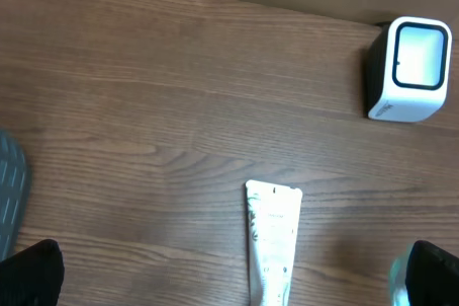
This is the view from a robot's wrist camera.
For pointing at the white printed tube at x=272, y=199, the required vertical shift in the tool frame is down.
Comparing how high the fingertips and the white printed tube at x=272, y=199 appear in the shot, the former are lower.
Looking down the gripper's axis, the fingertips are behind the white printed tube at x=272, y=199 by 275 mm.
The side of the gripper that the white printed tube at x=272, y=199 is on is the right.
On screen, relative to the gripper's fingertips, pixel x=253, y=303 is lower.
